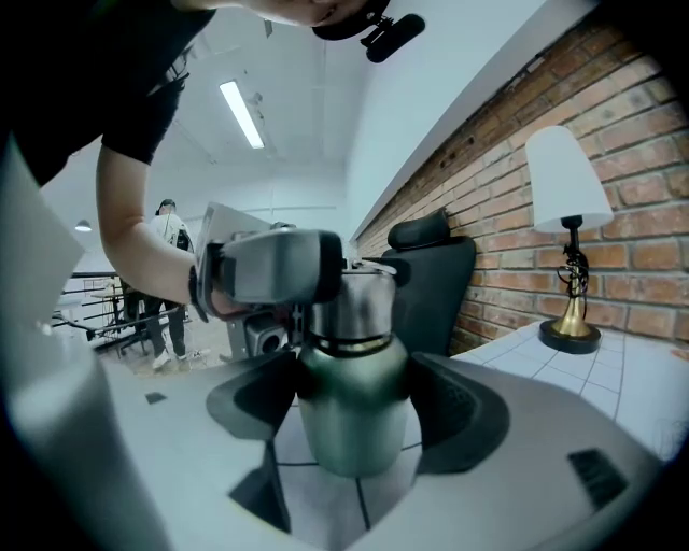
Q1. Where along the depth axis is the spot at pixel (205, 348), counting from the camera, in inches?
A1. 57.5 inches

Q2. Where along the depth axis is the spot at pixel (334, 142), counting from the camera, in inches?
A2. 103.8 inches

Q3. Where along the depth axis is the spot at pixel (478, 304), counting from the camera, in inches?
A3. 19.9 inches

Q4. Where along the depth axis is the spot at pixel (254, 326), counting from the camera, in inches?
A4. 4.6 inches

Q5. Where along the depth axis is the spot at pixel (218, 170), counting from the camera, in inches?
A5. 106.5 inches

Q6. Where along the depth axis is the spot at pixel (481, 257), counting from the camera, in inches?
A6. 19.2 inches

